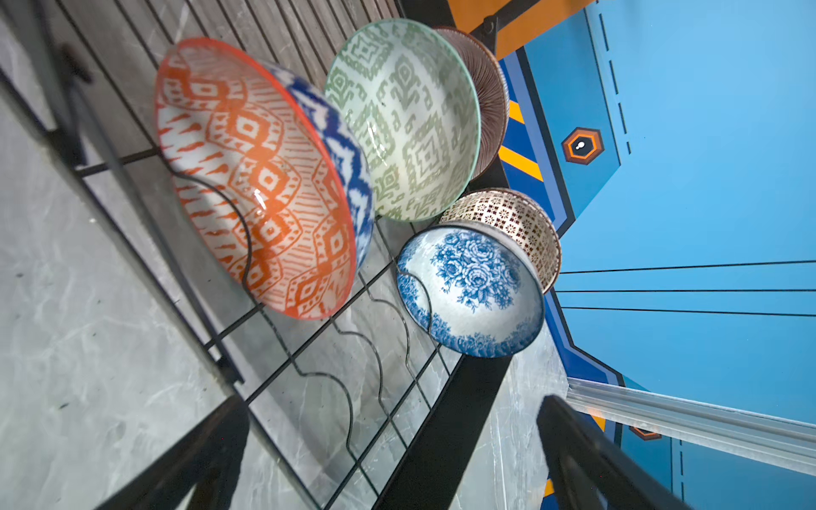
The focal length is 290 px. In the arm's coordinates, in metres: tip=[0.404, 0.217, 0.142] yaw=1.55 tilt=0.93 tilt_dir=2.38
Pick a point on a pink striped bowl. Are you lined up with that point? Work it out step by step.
Pink striped bowl: pixel (490, 97)
Where the gripper would land if it went straight down: (262, 355)
Offset right in the image ≈ 0.114 m
Offset up in the image ≈ 0.171 m
Image right, in the arm's axes = (cos(yaw), sin(yaw)) = (cos(1.55), sin(1.55)) = (0.021, 1.000)
Image up, in the arm's axes = (-sin(yaw), cos(yaw)) = (-1.000, 0.021)
Move = offset right × image right + offset up × image up = 0.114 × (0.021, 1.000) + 0.171 × (-1.000, 0.021) = (-0.169, 0.118) m
New position = tip + move = (0.404, 0.217) + (-0.169, 0.118) = (0.235, 0.335) m
Distance to move = √((-0.169)² + 0.118²) = 0.206 m
Lined up (within 0.02 m)? 0.206 ≥ 0.02, so no
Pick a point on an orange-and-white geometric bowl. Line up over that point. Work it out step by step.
Orange-and-white geometric bowl: pixel (256, 177)
Where the gripper would land if it went straight down: (262, 355)
Offset right in the image ≈ -0.018 m
Offset up in the image ≈ 0.103 m
Image right, in the arm's axes = (cos(yaw), sin(yaw)) = (cos(1.55), sin(1.55)) = (0.021, 1.000)
Image up, in the arm's axes = (-sin(yaw), cos(yaw)) = (-1.000, 0.021)
Move = offset right × image right + offset up × image up = -0.018 × (0.021, 1.000) + 0.103 × (-1.000, 0.021) = (-0.103, -0.016) m
New position = tip + move = (0.404, 0.217) + (-0.103, -0.016) = (0.301, 0.201) m
Distance to move = √((-0.103)² + (-0.016)²) = 0.104 m
Already lined up (within 0.02 m)? 0.104 ≥ 0.02, so no
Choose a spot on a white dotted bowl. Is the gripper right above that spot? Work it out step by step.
White dotted bowl: pixel (508, 221)
Where the gripper would land if it went straight down: (262, 355)
Offset right in the image ≈ 0.162 m
Offset up in the image ≈ 0.093 m
Image right, in the arm's axes = (cos(yaw), sin(yaw)) = (cos(1.55), sin(1.55)) = (0.021, 1.000)
Image up, in the arm's axes = (-sin(yaw), cos(yaw)) = (-1.000, 0.021)
Move = offset right × image right + offset up × image up = 0.162 × (0.021, 1.000) + 0.093 × (-1.000, 0.021) = (-0.090, 0.164) m
New position = tip + move = (0.404, 0.217) + (-0.090, 0.164) = (0.314, 0.381) m
Distance to move = √((-0.090)² + 0.164²) = 0.187 m
Lined up (within 0.02 m)? 0.187 ≥ 0.02, so no
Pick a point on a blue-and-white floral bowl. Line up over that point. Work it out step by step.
Blue-and-white floral bowl: pixel (468, 287)
Where the gripper would land if it went straight down: (262, 355)
Offset right in the image ≈ 0.171 m
Offset up in the image ≈ 0.043 m
Image right, in the arm's axes = (cos(yaw), sin(yaw)) = (cos(1.55), sin(1.55)) = (0.021, 1.000)
Image up, in the arm's axes = (-sin(yaw), cos(yaw)) = (-1.000, 0.021)
Move = offset right × image right + offset up × image up = 0.171 × (0.021, 1.000) + 0.043 × (-1.000, 0.021) = (-0.039, 0.172) m
New position = tip + move = (0.404, 0.217) + (-0.039, 0.172) = (0.365, 0.389) m
Distance to move = √((-0.039)² + 0.172²) = 0.176 m
Already lined up (within 0.02 m)? 0.176 ≥ 0.02, so no
